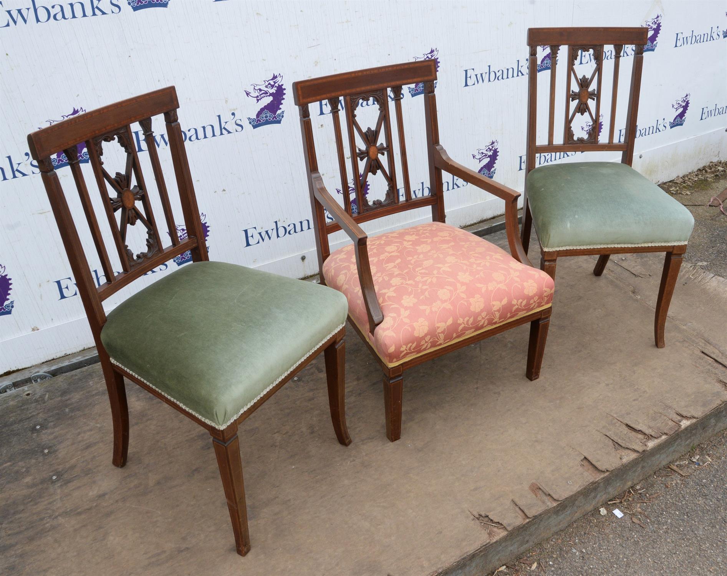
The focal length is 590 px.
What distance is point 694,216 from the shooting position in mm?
3020

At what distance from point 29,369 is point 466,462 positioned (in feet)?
5.41

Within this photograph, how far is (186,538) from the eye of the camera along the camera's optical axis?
152cm

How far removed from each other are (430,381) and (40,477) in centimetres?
124

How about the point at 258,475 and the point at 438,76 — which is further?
the point at 438,76

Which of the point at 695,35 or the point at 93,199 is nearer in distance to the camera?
the point at 93,199

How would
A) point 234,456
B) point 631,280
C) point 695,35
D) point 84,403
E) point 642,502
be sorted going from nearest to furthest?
1. point 234,456
2. point 642,502
3. point 84,403
4. point 631,280
5. point 695,35

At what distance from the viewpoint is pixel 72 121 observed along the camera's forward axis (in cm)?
135

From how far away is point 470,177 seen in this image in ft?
6.04

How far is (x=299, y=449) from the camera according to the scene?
1.77 meters

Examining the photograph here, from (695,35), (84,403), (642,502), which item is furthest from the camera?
(695,35)

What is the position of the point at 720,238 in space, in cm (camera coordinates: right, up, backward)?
(169, 23, -278)

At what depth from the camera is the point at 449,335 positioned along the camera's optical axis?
5.30ft

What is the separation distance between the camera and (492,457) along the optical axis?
1.69 m

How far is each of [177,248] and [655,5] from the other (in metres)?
2.74

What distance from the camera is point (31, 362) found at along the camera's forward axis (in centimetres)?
222

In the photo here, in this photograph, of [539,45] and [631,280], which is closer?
[539,45]

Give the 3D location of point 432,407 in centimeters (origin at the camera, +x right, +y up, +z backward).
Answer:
(22, -38, -188)

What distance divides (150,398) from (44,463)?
367mm

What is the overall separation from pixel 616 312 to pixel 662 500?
787 mm

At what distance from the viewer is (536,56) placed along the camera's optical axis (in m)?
2.03

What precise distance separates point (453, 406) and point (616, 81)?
1.28 metres

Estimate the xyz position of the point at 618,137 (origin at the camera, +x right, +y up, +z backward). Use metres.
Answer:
(1.43, 0.84, -3.29)
